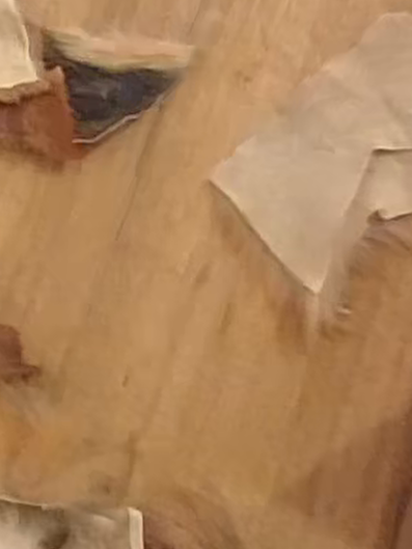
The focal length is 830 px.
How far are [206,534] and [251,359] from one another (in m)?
0.104

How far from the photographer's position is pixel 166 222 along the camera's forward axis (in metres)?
0.525

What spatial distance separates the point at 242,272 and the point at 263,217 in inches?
1.47

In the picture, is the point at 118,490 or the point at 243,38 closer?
the point at 118,490

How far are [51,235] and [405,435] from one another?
247mm

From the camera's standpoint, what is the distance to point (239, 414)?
48.7cm

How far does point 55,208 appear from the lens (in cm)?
52.8

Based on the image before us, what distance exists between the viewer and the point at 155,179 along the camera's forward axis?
0.531 metres

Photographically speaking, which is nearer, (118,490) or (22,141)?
(118,490)

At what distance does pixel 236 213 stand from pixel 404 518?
203 mm

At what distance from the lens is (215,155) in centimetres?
53.0

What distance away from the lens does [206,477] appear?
1.556ft

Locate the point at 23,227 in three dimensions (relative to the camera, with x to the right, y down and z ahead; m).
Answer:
(-0.118, -0.030, 0.525)

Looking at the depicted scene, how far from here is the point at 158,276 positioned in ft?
1.694

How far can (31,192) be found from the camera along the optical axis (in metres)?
0.529

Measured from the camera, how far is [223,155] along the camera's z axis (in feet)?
1.738

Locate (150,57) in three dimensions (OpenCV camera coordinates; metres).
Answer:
(-0.037, -0.144, 0.547)

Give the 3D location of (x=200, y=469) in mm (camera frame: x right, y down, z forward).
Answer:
(-4, 112, 476)

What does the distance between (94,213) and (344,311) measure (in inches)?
6.59

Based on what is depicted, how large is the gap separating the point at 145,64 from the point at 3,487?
28.9 cm
